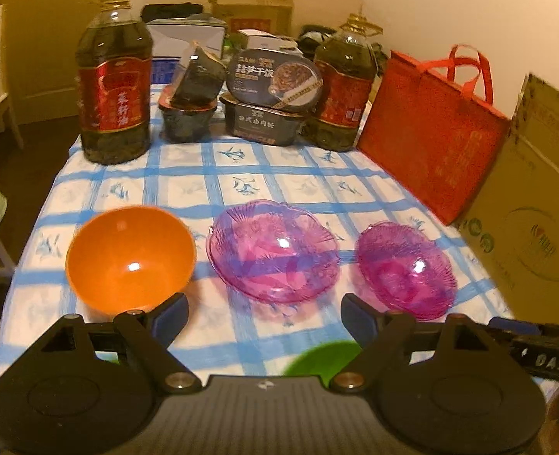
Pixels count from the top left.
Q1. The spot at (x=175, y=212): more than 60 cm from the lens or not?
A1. no

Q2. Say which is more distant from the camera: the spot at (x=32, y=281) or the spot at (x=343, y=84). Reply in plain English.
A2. The farther one is the spot at (x=343, y=84).

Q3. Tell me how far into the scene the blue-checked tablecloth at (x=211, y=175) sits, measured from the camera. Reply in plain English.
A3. Maybe 52.5 cm.

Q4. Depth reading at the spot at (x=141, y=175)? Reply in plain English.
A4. It's about 48.5 cm away.

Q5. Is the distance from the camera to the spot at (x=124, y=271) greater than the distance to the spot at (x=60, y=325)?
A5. yes

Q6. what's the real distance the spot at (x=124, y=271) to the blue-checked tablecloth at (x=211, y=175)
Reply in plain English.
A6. Looks like 26.0 cm.

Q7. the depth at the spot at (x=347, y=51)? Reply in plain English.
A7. 55.3 cm from the camera.

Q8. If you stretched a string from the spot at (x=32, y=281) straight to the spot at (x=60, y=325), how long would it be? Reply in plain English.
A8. Best guess: 34.2 cm.

